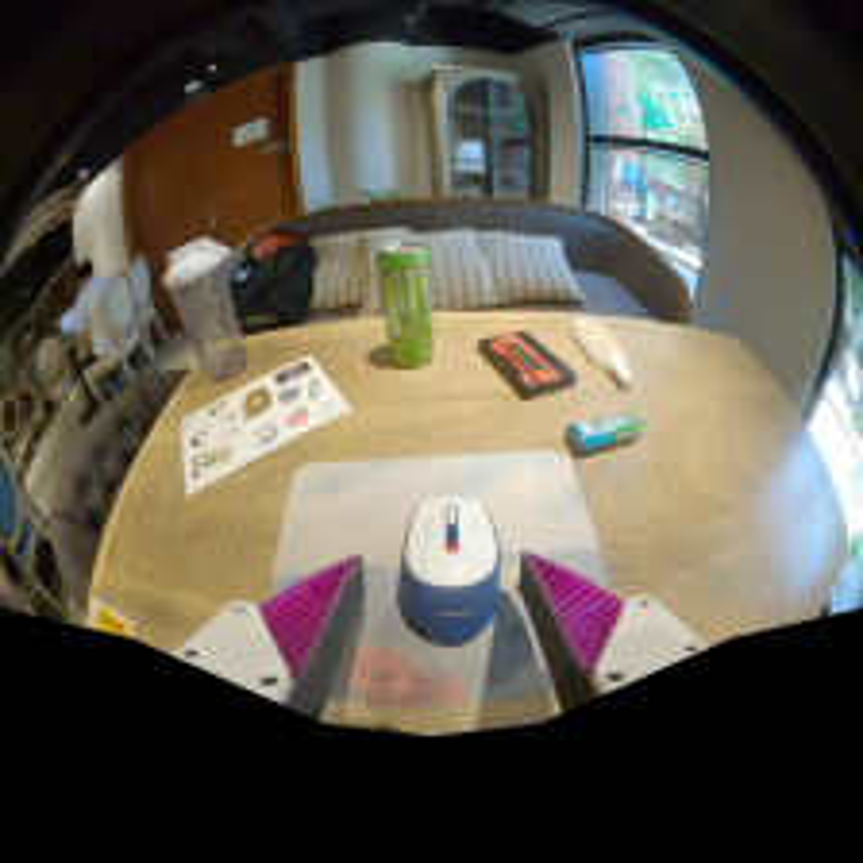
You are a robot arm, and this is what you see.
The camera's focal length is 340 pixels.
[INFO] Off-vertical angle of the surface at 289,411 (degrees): 90°
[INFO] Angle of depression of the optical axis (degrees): 45°
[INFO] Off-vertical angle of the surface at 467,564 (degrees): 88°
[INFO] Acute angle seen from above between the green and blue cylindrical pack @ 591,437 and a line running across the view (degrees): 8°
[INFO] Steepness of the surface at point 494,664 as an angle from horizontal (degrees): 1°
